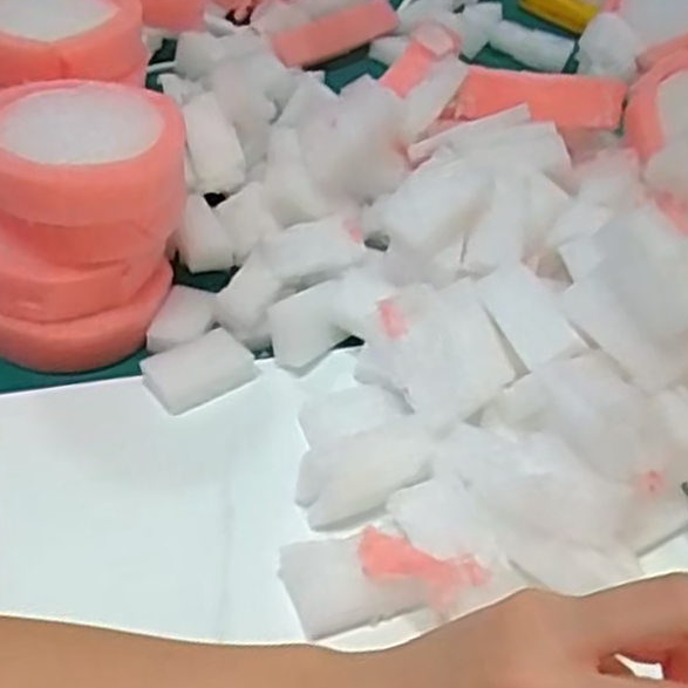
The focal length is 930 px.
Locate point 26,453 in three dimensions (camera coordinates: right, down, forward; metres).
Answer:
(-0.141, 0.048, 0.403)

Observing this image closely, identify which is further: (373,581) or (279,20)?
(279,20)

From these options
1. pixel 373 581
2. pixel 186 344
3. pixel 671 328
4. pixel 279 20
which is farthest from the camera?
pixel 279 20

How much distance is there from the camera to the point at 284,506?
394mm

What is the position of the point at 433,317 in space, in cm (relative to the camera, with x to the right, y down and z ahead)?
(3.9, -1.2, 41.9)

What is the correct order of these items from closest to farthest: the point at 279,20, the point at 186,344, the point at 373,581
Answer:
the point at 373,581
the point at 186,344
the point at 279,20

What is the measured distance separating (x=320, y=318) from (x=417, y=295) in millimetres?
64

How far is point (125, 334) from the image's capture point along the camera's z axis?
443mm

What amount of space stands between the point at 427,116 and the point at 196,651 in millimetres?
319

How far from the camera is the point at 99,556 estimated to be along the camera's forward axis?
1.255 feet

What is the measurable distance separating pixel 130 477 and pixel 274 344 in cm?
10.3

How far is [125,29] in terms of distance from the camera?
47.2 cm

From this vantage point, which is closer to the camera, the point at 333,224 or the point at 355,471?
the point at 355,471

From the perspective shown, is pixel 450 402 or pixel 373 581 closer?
pixel 373 581

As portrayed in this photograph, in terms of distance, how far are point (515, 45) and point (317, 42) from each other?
0.160 meters

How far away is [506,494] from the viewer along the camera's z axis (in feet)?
1.189

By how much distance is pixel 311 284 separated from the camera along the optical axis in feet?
1.555

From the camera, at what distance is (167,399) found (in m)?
0.422

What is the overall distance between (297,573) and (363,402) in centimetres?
8.7

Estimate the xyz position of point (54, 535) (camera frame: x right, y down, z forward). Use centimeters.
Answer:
(-12.3, 8.1, 38.8)

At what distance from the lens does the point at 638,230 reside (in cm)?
39.6

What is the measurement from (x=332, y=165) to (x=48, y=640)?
281 millimetres

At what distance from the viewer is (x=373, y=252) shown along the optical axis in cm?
48.4
